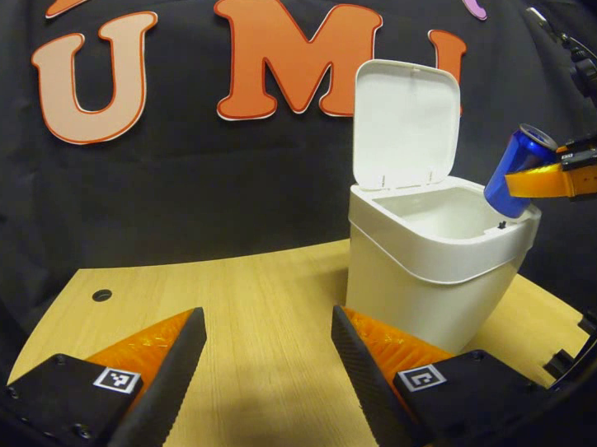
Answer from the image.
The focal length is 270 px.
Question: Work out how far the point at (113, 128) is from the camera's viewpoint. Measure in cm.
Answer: 37.3 centimetres.

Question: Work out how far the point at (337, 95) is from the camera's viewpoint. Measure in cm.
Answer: 45.5 centimetres.

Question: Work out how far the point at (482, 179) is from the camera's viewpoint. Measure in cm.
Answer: 67.3 centimetres.

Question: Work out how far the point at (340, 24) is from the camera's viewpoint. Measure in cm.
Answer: 36.5 centimetres.

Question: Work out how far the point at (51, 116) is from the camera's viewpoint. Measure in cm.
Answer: 30.9 centimetres.

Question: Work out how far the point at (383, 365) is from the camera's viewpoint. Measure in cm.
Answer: 8.7 centimetres.

